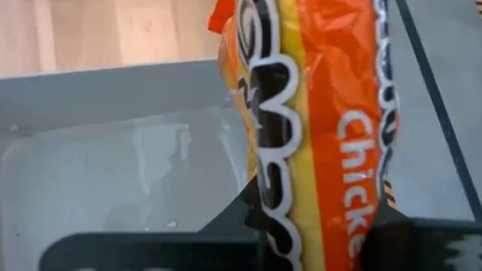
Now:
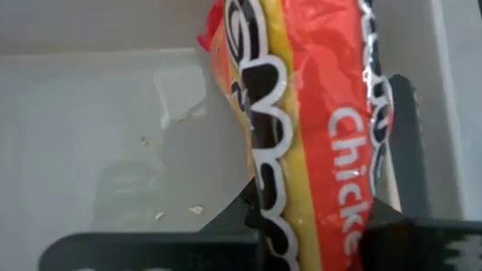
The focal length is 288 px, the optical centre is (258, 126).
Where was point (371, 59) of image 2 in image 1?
moved
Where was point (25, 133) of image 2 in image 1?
[70, 193]
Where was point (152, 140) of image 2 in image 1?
[154, 195]
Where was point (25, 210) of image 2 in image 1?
hidden
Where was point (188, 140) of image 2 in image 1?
[178, 195]
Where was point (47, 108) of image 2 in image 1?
[85, 175]
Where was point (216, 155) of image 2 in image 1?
[197, 205]
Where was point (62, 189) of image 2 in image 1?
[92, 230]
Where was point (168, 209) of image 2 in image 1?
hidden
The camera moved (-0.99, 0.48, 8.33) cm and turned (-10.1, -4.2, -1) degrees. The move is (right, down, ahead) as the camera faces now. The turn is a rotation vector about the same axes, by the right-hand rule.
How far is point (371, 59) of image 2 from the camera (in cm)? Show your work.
In image 1: it moved, so can't triangulate
Depth by eye ≈ 5.5 cm
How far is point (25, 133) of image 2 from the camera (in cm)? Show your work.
In image 1: (70, 193)
Lens distortion: small
Corrected for the turn = (70, 193) rotated by (10.1, 4.2, 1) degrees = (102, 136)
Shift in x = 102 - 25 = 77 px
Pixels from centre = 102 - 258 = -156 px
Depth = (focal length · move right - pixels from centre · move ahead) / shift = (288 · (-0.99) - (-156) · 8.33) / 77 = (-285.12 - (-1299.48)) / 77 = 1014.36 / 77 = 13.2 cm
